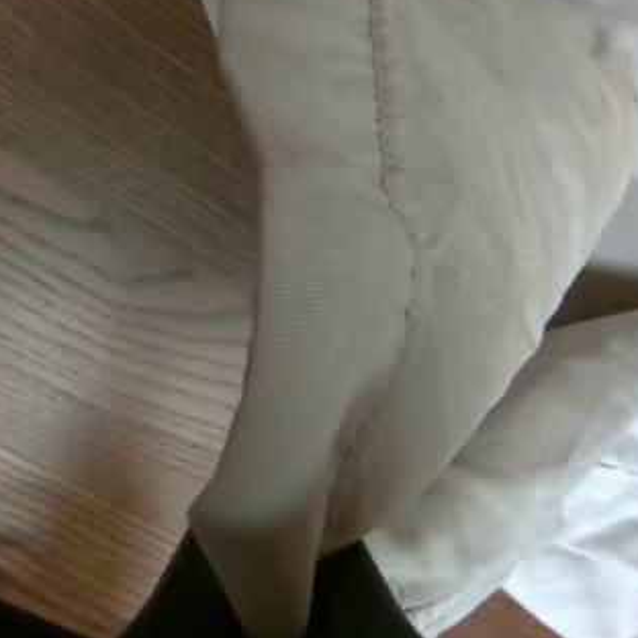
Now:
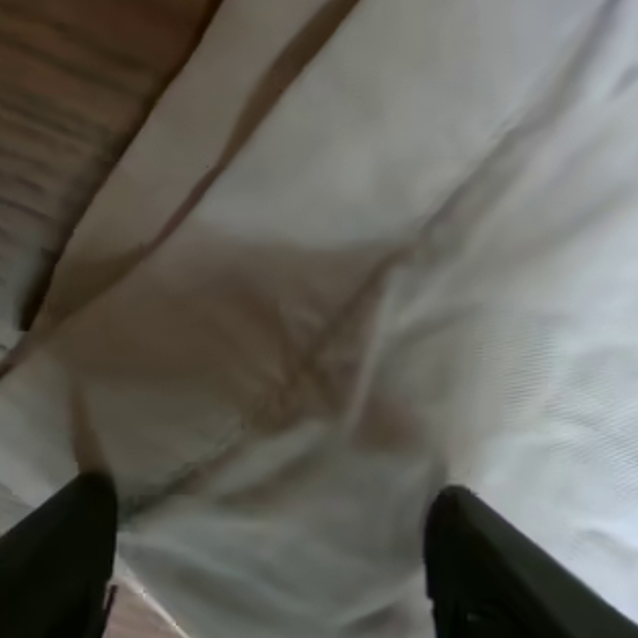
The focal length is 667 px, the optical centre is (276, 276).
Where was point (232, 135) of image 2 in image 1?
out of view
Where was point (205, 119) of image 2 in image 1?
out of view
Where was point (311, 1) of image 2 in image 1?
out of view
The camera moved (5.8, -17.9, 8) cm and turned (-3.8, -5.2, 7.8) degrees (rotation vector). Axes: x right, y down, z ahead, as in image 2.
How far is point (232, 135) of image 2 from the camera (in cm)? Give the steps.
Same point in image 1: out of view, so can't triangulate
Depth by eye ≈ 10.3 cm
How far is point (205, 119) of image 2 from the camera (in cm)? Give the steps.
Same point in image 1: out of view, so can't triangulate
Depth by eye ≈ 10.1 cm
